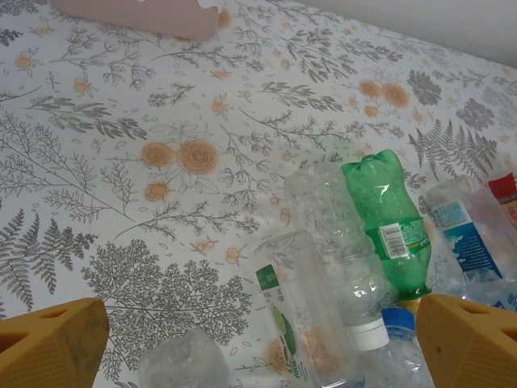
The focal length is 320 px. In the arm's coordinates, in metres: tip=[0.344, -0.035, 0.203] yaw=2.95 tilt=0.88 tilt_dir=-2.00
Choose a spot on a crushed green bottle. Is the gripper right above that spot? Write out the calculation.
Crushed green bottle: at (388, 223)
Going straight down, the gripper lands at: (199, 323)
Gap right in the picture ~ 0.163 m
Gap up in the picture ~ 0.084 m
Picture right, in the arm's axes = (cos(yaw), sin(yaw)) = (cos(2.95), sin(2.95)) = (-0.982, 0.190)
Picture up, in the arm's axes = (-sin(yaw), cos(yaw)) = (-0.190, -0.982)
Move = gap right * picture right + gap up * picture up = 0.163 * (-0.982, 0.190) + 0.084 * (-0.190, -0.982) = (-0.176, -0.052) m
Goal = tip + move = (0.344, -0.035) + (-0.176, -0.052) = (0.168, -0.087) m
Length of the move = sqrt((-0.176)**2 + (-0.052)**2) = 0.184 m
Lined up (within 0.02 m)? 0.184 >= 0.02, so no
